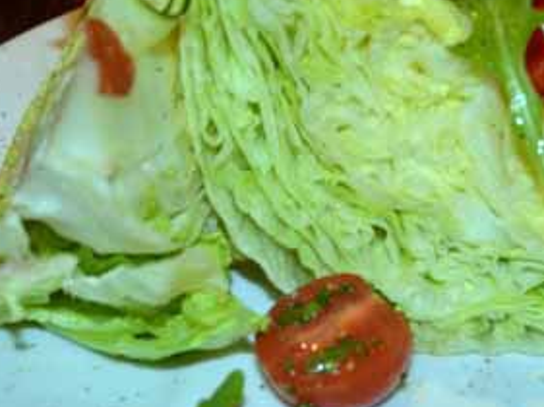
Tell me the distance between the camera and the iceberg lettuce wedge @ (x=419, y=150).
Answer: 0.472 m
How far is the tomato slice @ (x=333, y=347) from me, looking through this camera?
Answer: 0.453 m
